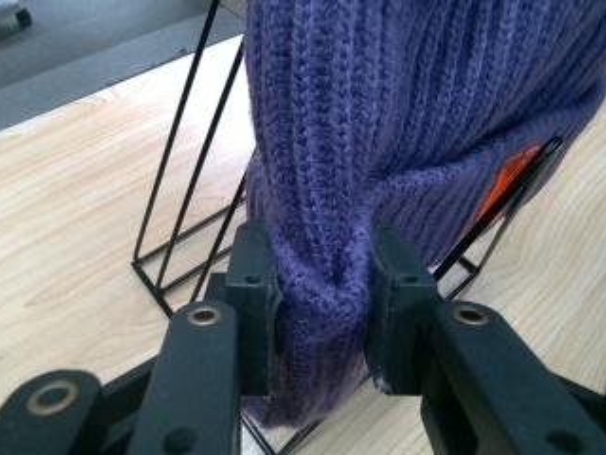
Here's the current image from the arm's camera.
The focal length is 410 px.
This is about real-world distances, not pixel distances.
From the spot at pixel (184, 359), how far is the spot at pixel (29, 370)?
Answer:
239 millimeters.
What's the depth of the spot at pixel (99, 109) in this frame?
Answer:
374 millimeters.
How far back from the lens is the spot at pixel (523, 57)?
Answer:
105 millimeters.
